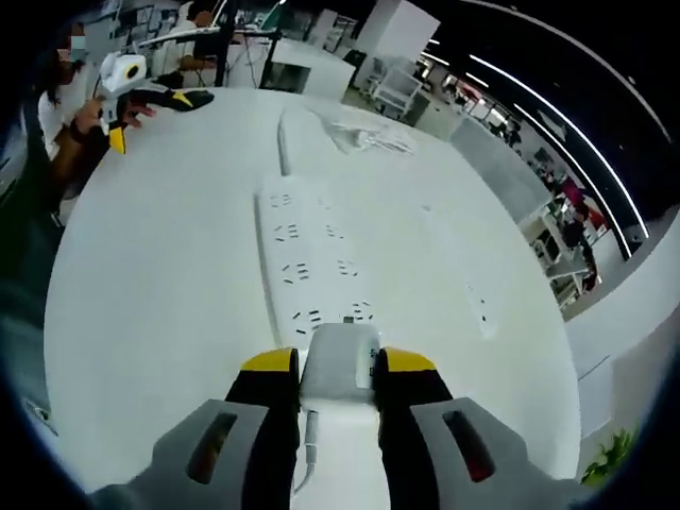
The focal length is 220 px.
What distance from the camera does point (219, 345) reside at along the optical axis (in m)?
0.159

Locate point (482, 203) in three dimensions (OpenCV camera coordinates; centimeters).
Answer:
(43.9, -15.6, 58.0)

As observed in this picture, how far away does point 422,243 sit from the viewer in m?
0.333

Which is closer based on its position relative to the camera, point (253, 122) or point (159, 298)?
point (159, 298)

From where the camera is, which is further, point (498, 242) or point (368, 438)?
point (498, 242)

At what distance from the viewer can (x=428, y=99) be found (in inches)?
88.89

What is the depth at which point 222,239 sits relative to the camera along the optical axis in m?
0.215

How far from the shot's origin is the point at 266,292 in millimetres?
203

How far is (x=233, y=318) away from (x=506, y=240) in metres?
0.662

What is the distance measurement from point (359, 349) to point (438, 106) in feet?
10.093

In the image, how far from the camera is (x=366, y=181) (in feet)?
1.222

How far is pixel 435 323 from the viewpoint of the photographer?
0.256 m

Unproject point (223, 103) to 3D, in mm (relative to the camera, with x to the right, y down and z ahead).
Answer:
(-270, -348, 381)

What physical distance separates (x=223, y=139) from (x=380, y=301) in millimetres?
350

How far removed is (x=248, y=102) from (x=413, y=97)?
9.648ft

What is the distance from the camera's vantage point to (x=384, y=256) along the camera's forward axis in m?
0.286
